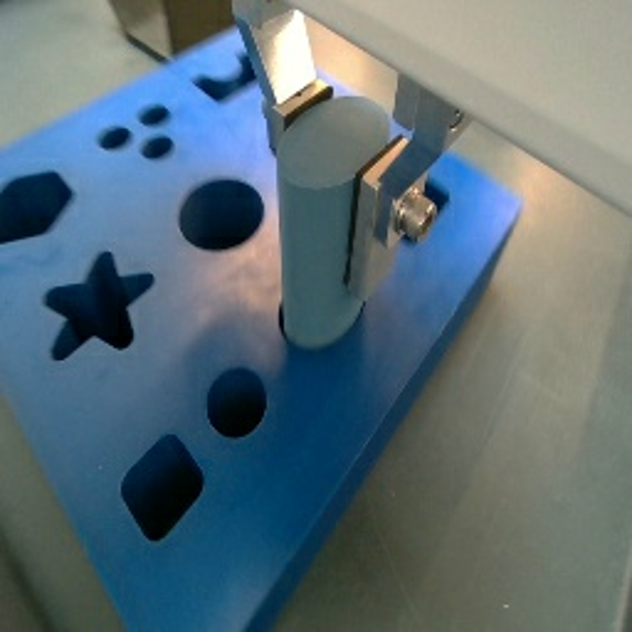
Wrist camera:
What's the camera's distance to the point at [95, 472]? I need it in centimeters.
13.2 cm.
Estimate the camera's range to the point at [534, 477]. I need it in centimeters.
19.0 cm.
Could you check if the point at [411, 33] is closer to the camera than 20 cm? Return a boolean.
True
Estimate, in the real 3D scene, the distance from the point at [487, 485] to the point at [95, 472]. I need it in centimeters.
17.1 cm.
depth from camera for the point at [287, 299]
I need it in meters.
0.151 m.
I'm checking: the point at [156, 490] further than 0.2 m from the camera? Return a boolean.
False
